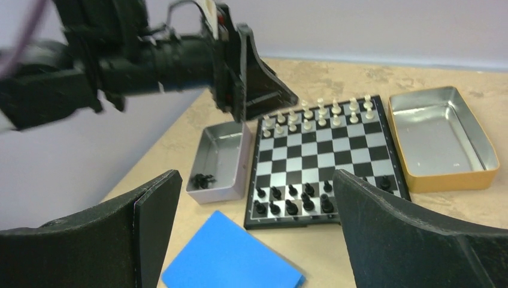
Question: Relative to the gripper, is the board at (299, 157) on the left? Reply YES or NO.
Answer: NO

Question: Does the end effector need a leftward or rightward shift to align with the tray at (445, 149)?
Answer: Right for the tray at (445, 149).

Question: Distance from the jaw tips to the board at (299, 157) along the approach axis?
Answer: About 0.233 metres along the axis.

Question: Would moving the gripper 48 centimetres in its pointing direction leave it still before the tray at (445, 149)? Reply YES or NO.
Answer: NO

